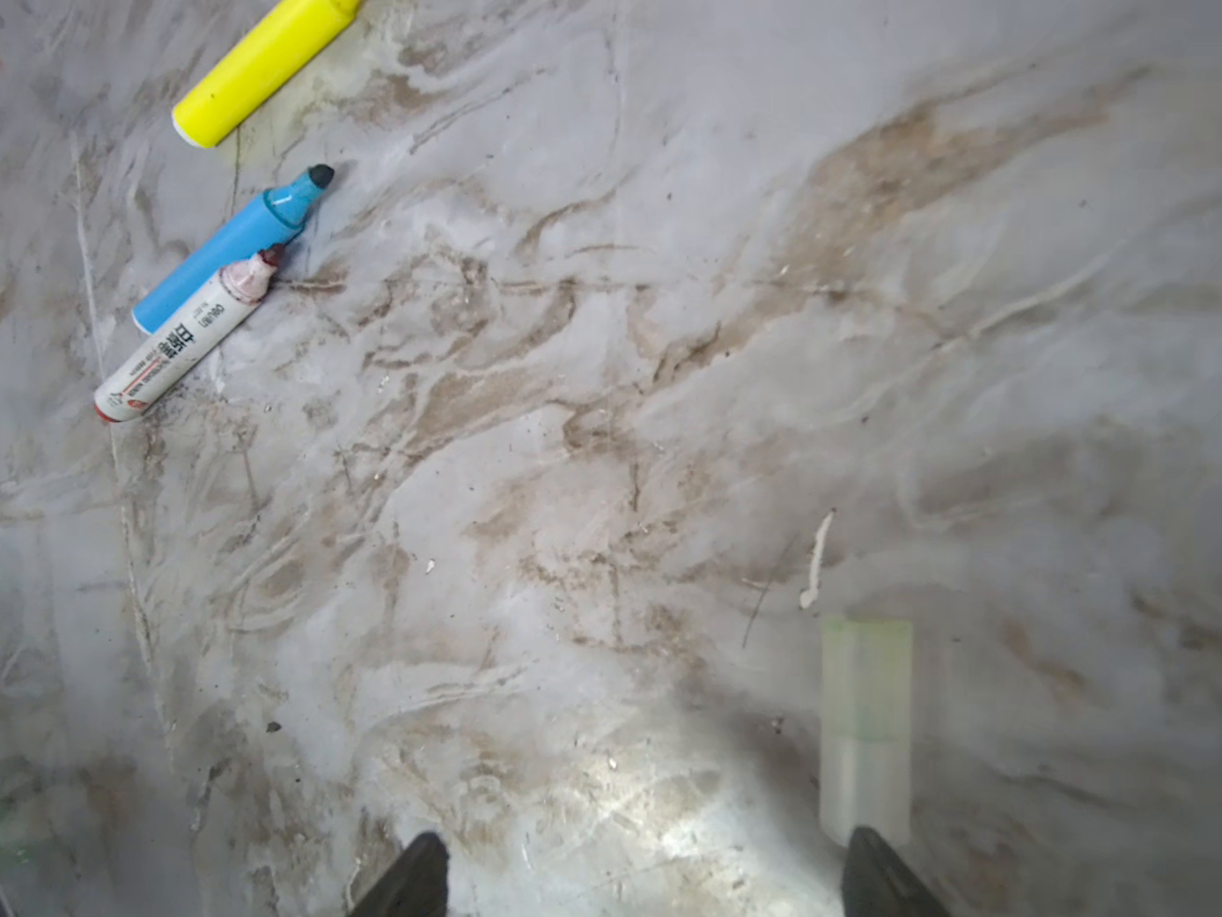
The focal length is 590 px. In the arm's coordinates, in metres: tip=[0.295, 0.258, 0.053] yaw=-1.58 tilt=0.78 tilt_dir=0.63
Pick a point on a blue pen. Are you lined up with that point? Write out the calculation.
Blue pen: pixel (268, 222)
Going straight down, the gripper lands at: (724, 798)
Error right in the image ≈ -0.156 m
Error up in the image ≈ 0.162 m
Image right, in the arm's axes = (cos(yaw), sin(yaw)) = (cos(-1.58), sin(-1.58)) = (-0.009, -1.000)
Image up, in the arm's axes = (-sin(yaw), cos(yaw)) = (1.000, -0.009)
Move = error right · image right + error up · image up = -0.156 · (-0.009, -1.000) + 0.162 · (1.000, -0.009) = (0.163, 0.155) m
New position = tip + move = (0.295, 0.258) + (0.163, 0.155) = (0.458, 0.413) m
Distance to move = √(0.163² + 0.155²) = 0.225 m
Lined up (within 0.02 m)? 0.225 ≥ 0.02, so no
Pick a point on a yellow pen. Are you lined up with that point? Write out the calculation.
Yellow pen: pixel (285, 49)
Going straight down, the gripper lands at: (724, 798)
Error right in the image ≈ -0.155 m
Error up in the image ≈ 0.225 m
Image right, in the arm's axes = (cos(yaw), sin(yaw)) = (cos(-1.58), sin(-1.58)) = (-0.009, -1.000)
Image up, in the arm's axes = (-sin(yaw), cos(yaw)) = (1.000, -0.009)
Move = error right · image right + error up · image up = -0.155 · (-0.009, -1.000) + 0.225 · (1.000, -0.009) = (0.226, 0.153) m
New position = tip + move = (0.295, 0.258) + (0.226, 0.153) = (0.521, 0.411) m
Distance to move = √(0.226² + 0.153²) = 0.273 m
Lined up (within 0.02 m)? 0.273 ≥ 0.02, so no
